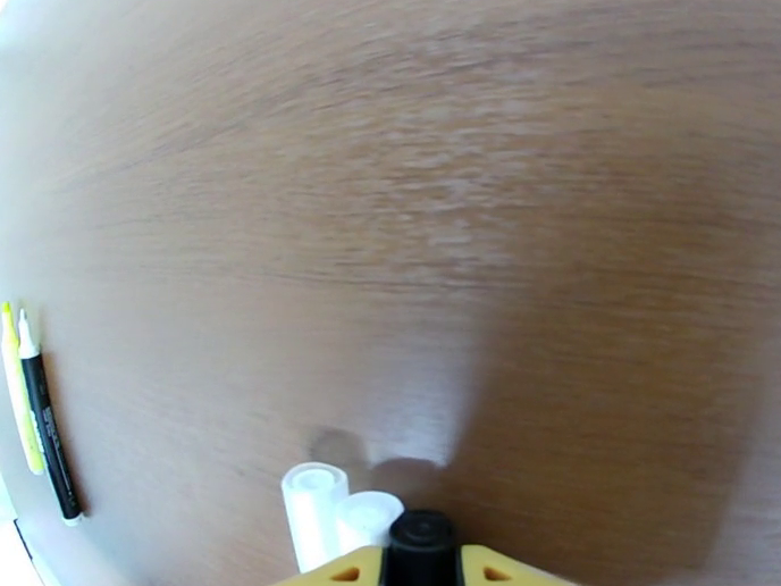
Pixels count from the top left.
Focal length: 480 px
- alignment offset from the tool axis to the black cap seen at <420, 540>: left: 1 centimetre, then up: 1 centimetre
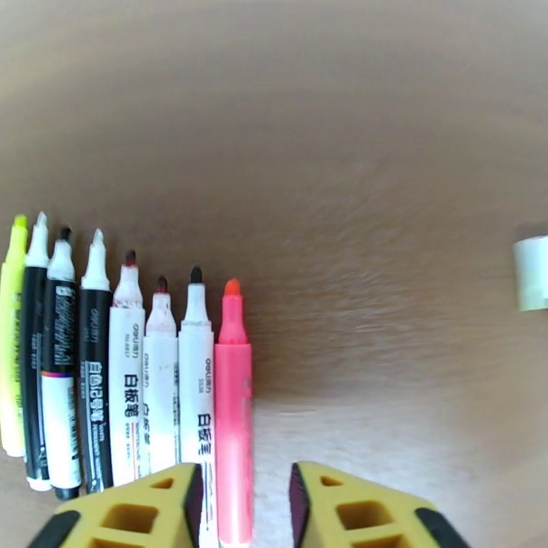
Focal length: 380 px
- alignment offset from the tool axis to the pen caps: right: 15 centimetres, then up: 2 centimetres
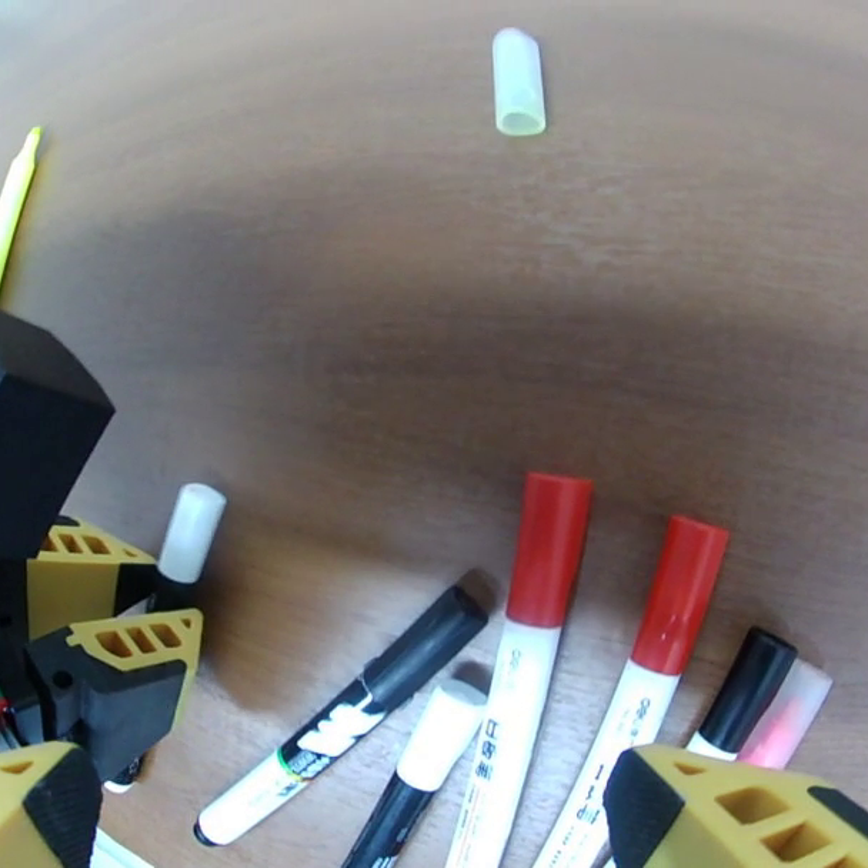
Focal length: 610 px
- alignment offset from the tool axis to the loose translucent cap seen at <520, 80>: right: 4 centimetres, then up: 12 centimetres
